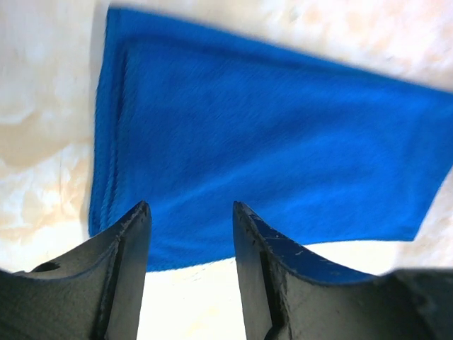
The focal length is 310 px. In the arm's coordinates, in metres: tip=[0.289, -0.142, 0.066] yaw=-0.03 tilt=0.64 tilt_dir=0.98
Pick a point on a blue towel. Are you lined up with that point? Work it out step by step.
Blue towel: at (237, 120)
Going straight down, the gripper lands at: (162, 177)
Error right in the image ≈ 0.052 m
Error up in the image ≈ 0.033 m
Image right, in the arm's axes = (cos(yaw), sin(yaw)) = (cos(-0.03), sin(-0.03)) = (1.000, -0.030)
Image up, in the arm's axes = (-sin(yaw), cos(yaw)) = (0.030, 1.000)
Move = error right × image right + error up × image up = 0.052 × (1.000, -0.030) + 0.033 × (0.030, 1.000) = (0.053, 0.031) m
Goal = tip + move = (0.289, -0.142) + (0.053, 0.031) = (0.342, -0.111) m
Distance to move = √(0.053² + 0.031²) = 0.061 m
Lined up (within 0.02 m)? 0.061 ≥ 0.02, so no
